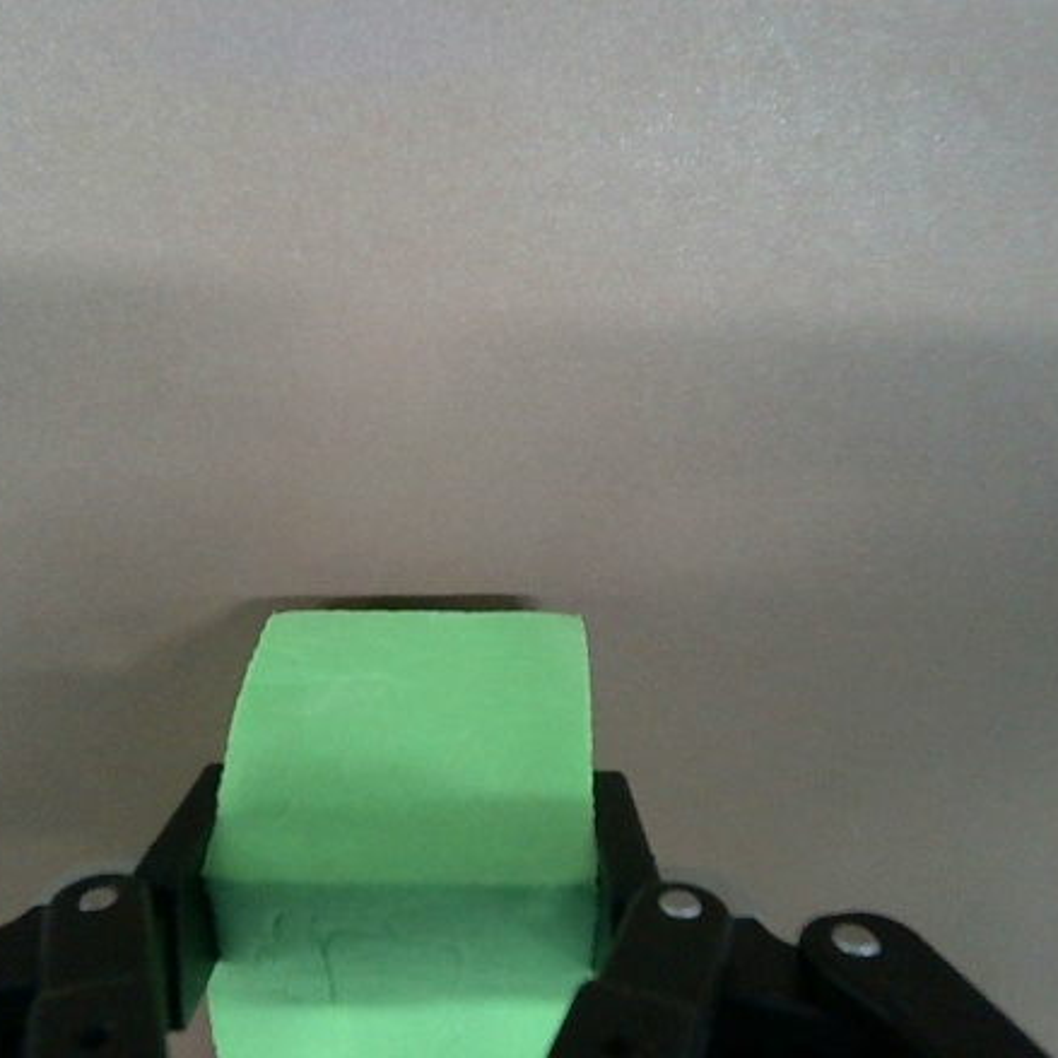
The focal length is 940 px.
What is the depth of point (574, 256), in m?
0.173
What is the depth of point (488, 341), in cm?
17.5
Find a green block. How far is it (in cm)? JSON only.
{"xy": [403, 847], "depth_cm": 12.6}
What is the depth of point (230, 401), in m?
0.173
